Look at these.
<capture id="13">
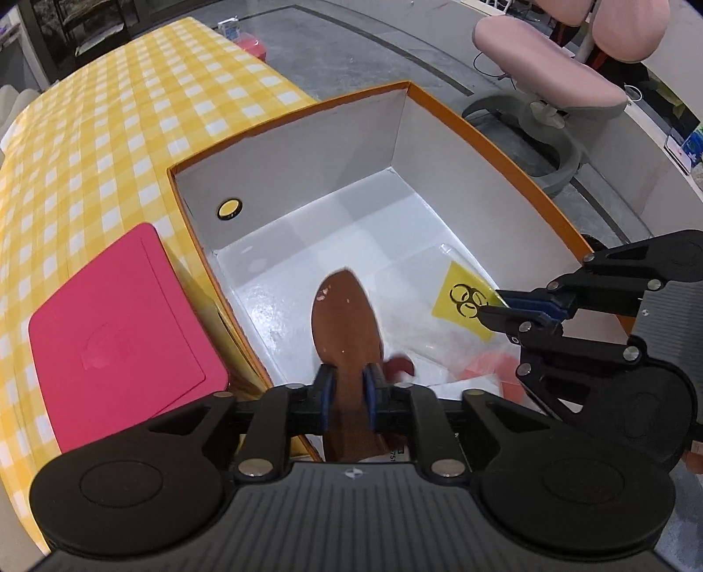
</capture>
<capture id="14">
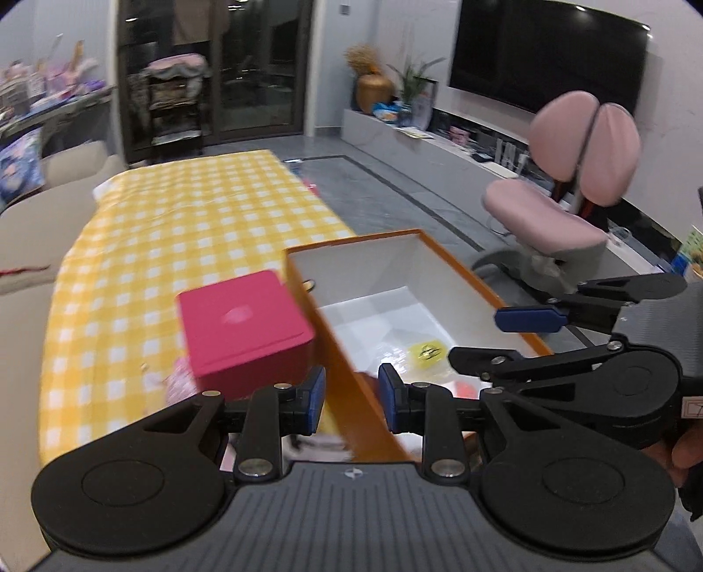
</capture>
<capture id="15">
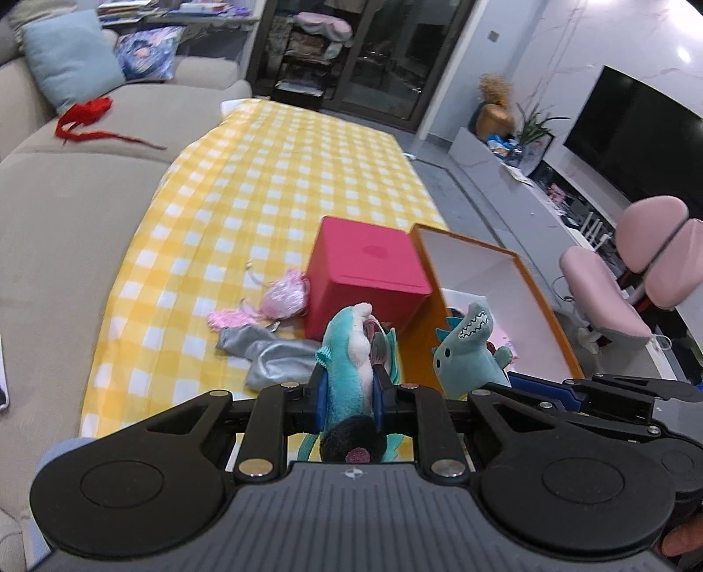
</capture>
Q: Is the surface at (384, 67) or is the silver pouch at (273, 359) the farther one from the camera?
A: surface at (384, 67)
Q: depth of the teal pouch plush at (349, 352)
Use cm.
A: 13.0
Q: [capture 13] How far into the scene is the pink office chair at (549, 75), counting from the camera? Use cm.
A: 50.6
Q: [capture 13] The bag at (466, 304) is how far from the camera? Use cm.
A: 19.1
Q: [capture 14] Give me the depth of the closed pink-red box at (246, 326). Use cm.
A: 28.7
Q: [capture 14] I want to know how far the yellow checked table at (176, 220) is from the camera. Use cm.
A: 63.5
